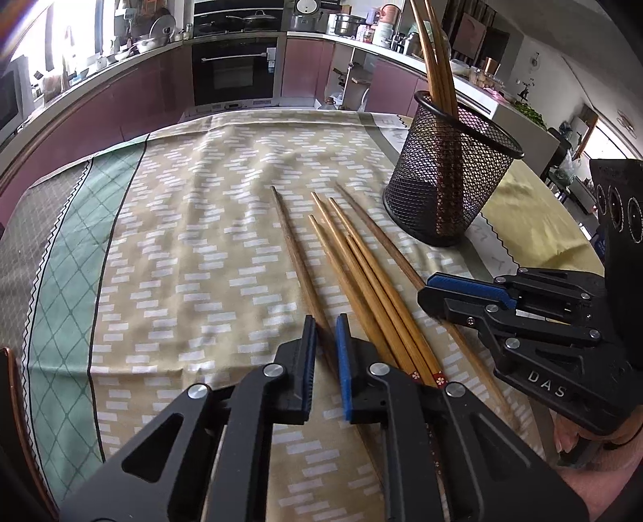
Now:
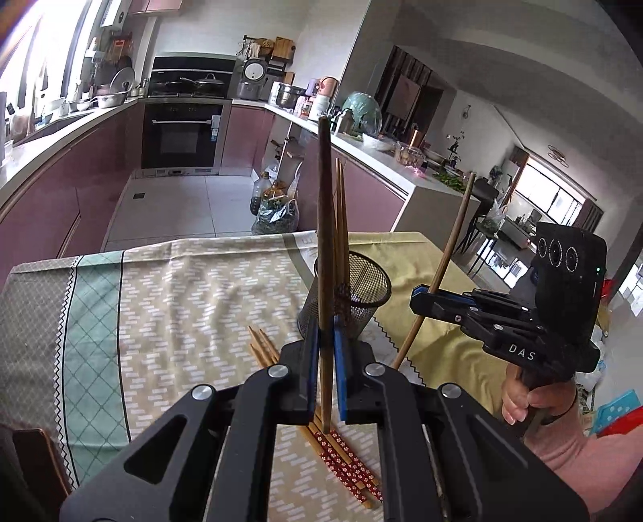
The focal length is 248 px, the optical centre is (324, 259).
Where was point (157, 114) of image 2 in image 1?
[206, 52]
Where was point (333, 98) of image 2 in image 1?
[397, 25]
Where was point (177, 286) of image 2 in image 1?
[211, 154]
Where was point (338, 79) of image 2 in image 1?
[400, 8]
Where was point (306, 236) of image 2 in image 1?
[386, 117]
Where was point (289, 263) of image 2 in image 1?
[367, 138]
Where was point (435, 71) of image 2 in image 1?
[499, 12]
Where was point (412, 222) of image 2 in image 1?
hidden
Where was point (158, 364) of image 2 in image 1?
[158, 245]
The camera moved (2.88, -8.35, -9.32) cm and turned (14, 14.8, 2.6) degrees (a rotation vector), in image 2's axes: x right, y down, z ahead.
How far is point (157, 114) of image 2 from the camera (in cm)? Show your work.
Same point in image 1: (206, 52)
Lens distortion: too large to triangulate
Depth ≈ 151.8 cm
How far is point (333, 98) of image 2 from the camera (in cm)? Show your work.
Same point in image 1: (397, 25)
Lens distortion: too large to triangulate
Depth ≈ 160.9 cm
